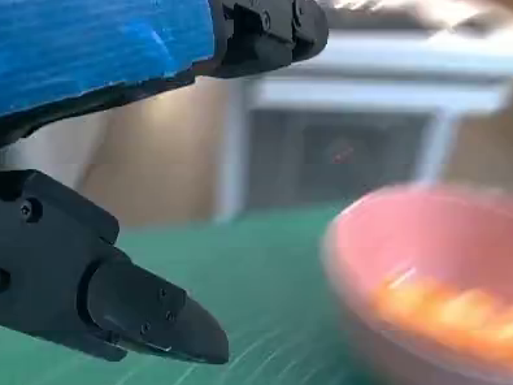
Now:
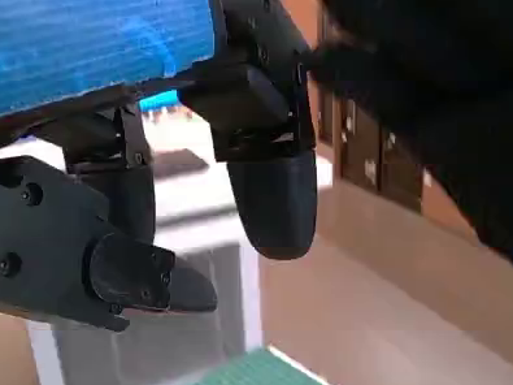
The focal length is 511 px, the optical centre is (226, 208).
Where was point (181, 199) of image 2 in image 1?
[398, 57]
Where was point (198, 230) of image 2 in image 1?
[402, 93]
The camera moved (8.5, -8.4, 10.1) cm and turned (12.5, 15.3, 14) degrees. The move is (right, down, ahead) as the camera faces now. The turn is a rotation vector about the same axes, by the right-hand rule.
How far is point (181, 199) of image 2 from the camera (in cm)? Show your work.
In image 1: (398, 57)
Lens distortion: small
Without the rotation = (398, 57) rotated by (-12.5, -15.3, -14) degrees = (228, 158)
Shift in x = 228 - 181 = 47 px
Pixels from centre = 228 - 226 = 2 px
Depth = (focal length · move right - pixels from centre · move ahead) / shift = (511 · 8.5 - 2 · 10.1) / 47 = (4343.5 - 20.2) / 47 = 4323.3 / 47 = 92.0 cm
